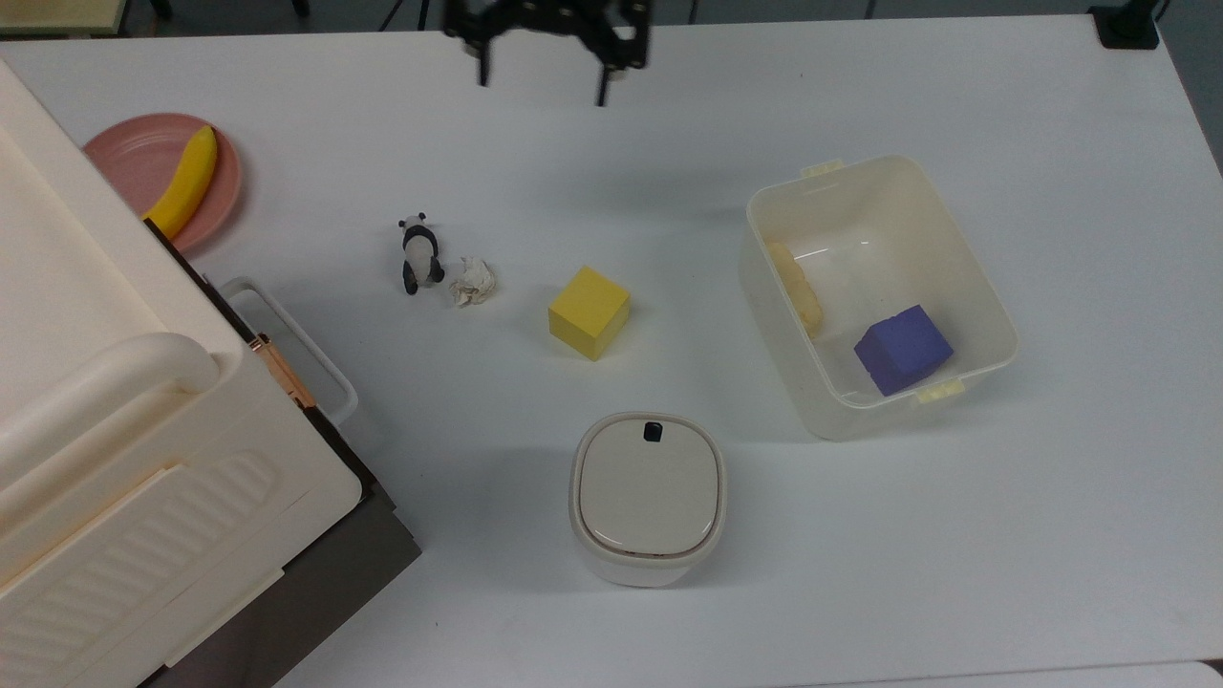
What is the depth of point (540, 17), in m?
0.60
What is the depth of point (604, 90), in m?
0.65
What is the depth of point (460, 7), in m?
0.60
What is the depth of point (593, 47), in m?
0.61
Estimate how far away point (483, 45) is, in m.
0.62
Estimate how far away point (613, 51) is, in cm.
62.5
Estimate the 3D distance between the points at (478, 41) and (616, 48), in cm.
10.1
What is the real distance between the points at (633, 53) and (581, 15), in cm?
4.7
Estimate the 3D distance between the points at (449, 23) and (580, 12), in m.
0.10
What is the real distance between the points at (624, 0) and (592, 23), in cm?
4.0
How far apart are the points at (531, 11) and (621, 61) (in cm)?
7.8
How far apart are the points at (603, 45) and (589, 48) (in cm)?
1.1
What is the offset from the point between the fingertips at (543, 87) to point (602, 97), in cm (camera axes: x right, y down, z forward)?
4.6, 1.2, -1.2
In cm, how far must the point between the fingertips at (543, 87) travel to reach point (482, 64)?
5.2
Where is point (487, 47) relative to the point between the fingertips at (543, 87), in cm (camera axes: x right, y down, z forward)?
-3.9, -2.0, -3.1
